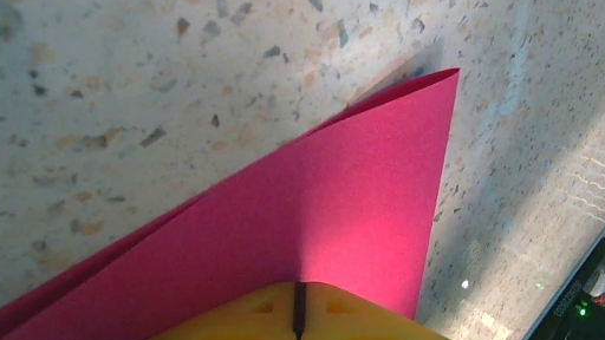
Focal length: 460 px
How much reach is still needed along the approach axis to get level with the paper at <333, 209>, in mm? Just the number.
7

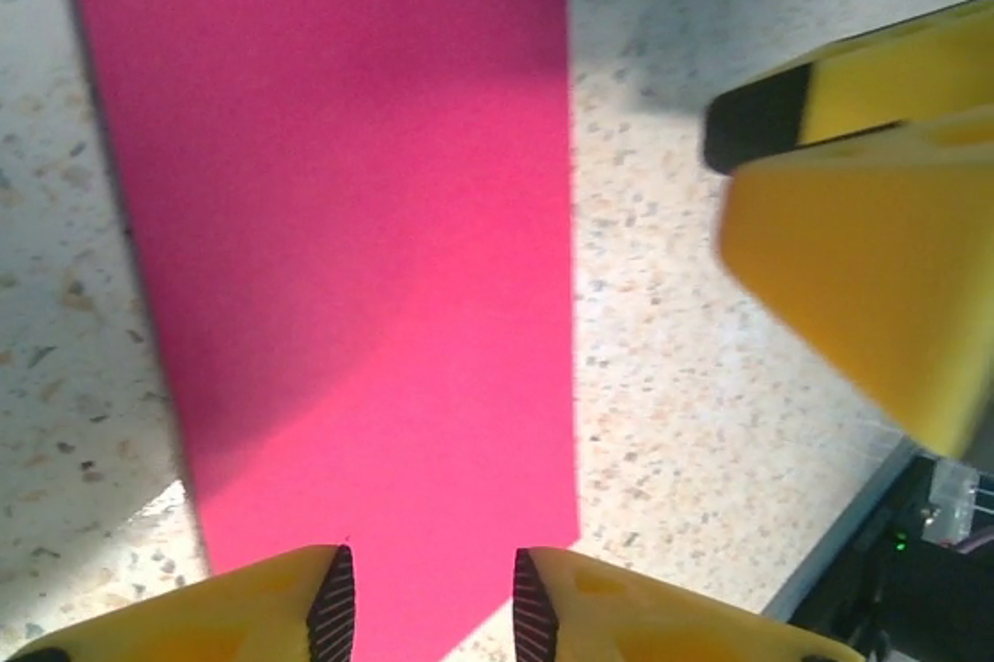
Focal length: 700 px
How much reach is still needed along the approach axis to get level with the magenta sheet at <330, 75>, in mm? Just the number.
47

